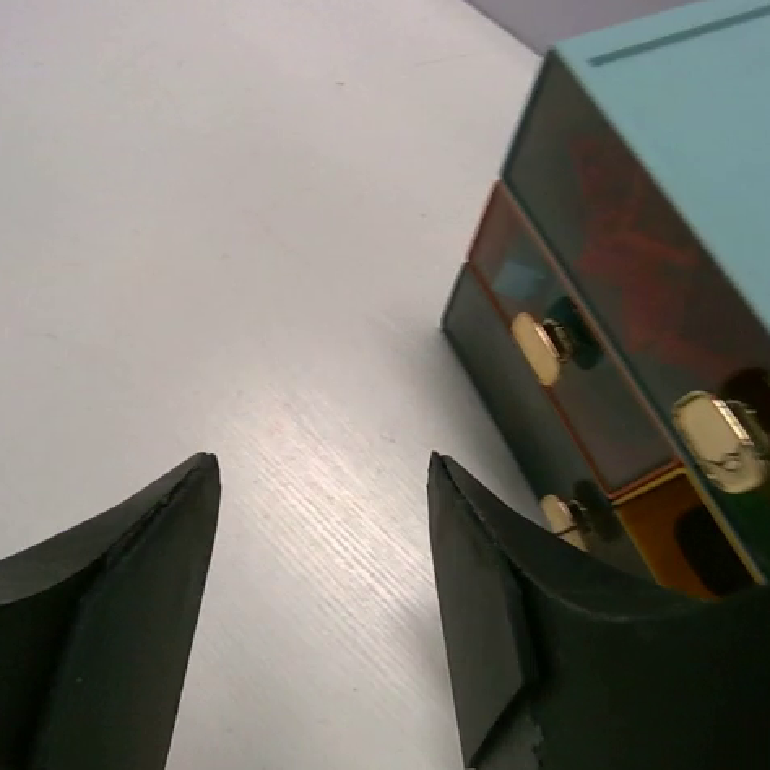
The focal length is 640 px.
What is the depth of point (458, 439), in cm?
43.2
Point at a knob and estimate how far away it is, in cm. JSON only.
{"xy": [718, 429], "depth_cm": 22.6}
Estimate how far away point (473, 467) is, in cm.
42.5
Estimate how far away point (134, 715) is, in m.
0.095
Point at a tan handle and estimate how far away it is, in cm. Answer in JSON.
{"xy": [546, 341], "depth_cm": 31.5}
